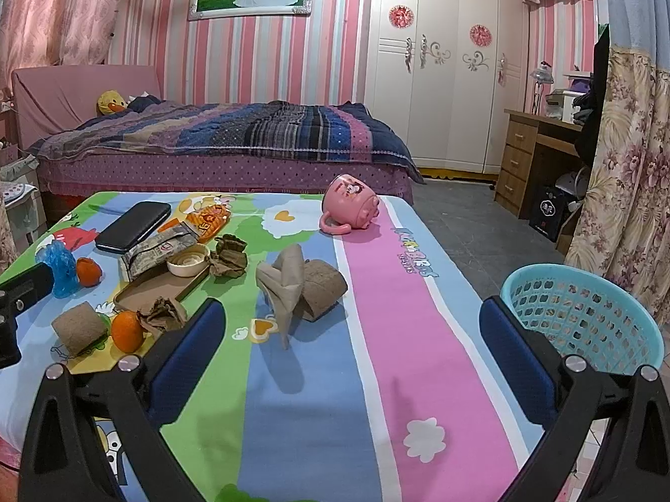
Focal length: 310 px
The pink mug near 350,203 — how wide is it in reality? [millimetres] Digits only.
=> 90
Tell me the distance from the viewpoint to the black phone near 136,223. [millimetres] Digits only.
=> 416
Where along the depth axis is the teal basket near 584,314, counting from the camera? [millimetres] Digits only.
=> 363
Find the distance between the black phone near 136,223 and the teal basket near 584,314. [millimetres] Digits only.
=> 734
